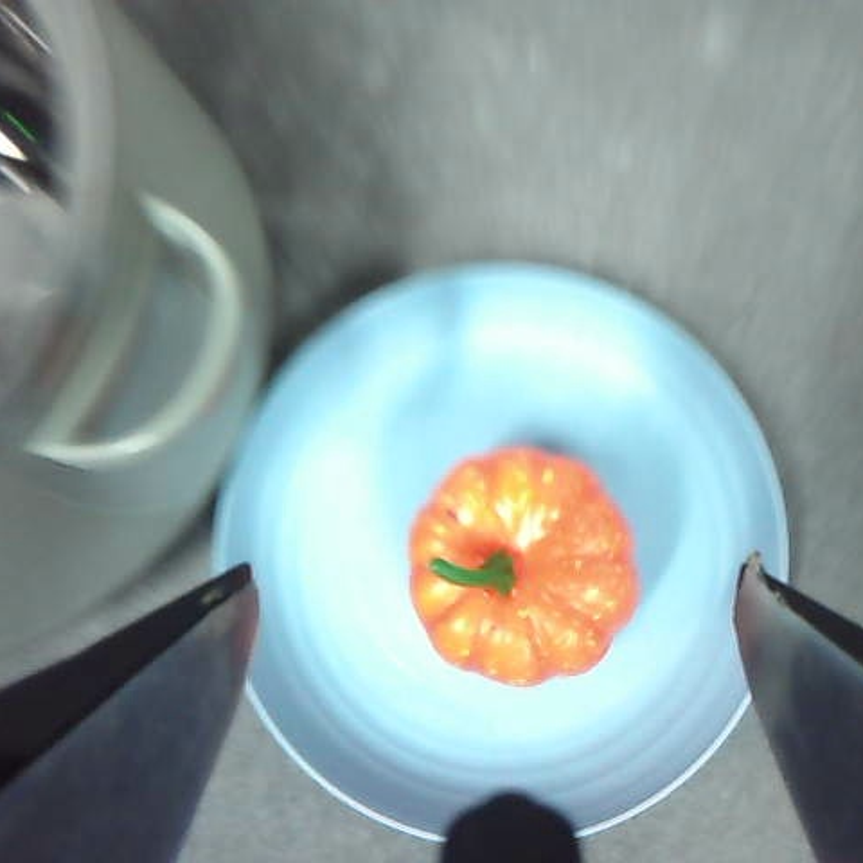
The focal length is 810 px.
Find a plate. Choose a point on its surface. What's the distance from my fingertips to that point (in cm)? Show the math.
Where the fingertips would meet: pixel (497, 585), depth: about 13.4 cm
Plate: pixel (453, 364), depth: about 32.2 cm
Ahead = object depth - fingertip depth = 32.2 - 13.4 = 18.8 cm
Right of the fingertips: about -1.7 cm
Down from the fingertips: about -5.2 cm
Total distance = sqrt(ahead^2 + right^2 + down^2) = sqrt(18.8^2 + (-1.7)^2 + (-5.2)^2) = 19.6 cm
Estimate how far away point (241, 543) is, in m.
0.300
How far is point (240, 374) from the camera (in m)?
0.278
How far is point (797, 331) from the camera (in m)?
0.317
